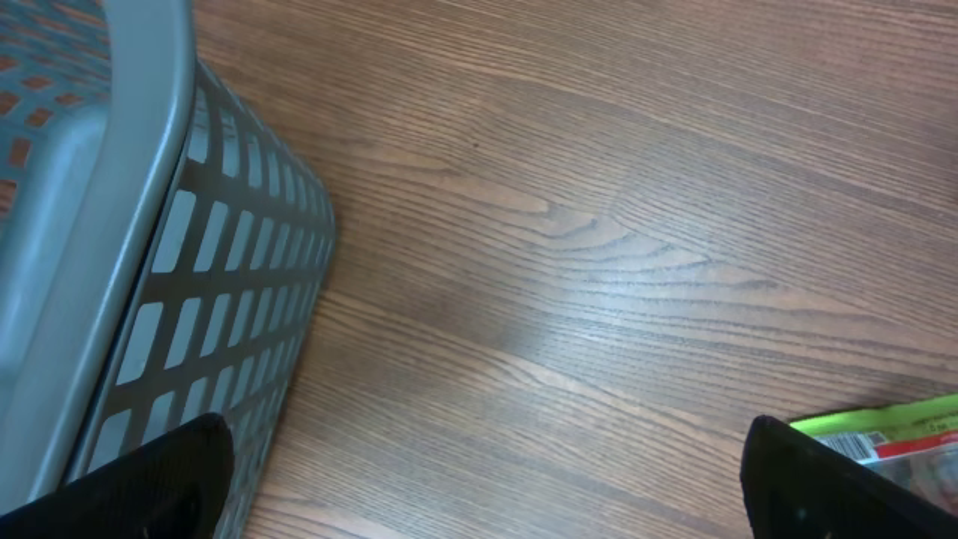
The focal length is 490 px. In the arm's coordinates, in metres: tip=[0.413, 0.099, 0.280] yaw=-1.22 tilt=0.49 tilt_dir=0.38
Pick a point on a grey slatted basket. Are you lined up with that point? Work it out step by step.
Grey slatted basket: at (135, 117)
Going straight down, the gripper lands at: (485, 327)
Error right in the picture ≈ -0.095 m
Error up in the picture ≈ 0.075 m
Picture right, in the arm's axes = (cos(yaw), sin(yaw)) = (cos(-1.22), sin(-1.22)) = (0.344, -0.939)
Picture up, in the arm's axes = (-sin(yaw), cos(yaw)) = (0.939, 0.344)
Move = error right × picture right + error up × picture up = -0.095 × (0.344, -0.939) + 0.075 × (0.939, 0.344) = (0.038, 0.115) m
New position = tip + move = (0.413, 0.099) + (0.038, 0.115) = (0.451, 0.214) m
Length of the move = √(0.038² + 0.115²) = 0.121 m
Lined up (within 0.02 m)? 0.121 ≥ 0.02, so no
